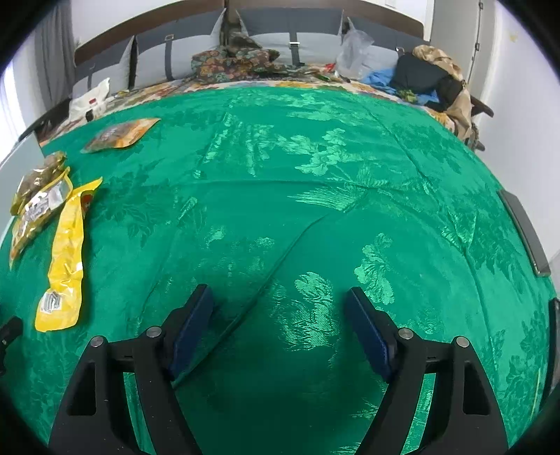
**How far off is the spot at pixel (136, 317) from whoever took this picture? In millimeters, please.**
~106 millimeters.

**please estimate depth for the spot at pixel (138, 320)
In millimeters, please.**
~105 millimeters.

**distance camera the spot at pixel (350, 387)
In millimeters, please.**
~87 millimeters.

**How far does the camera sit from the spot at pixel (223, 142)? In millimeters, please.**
~231 millimeters.

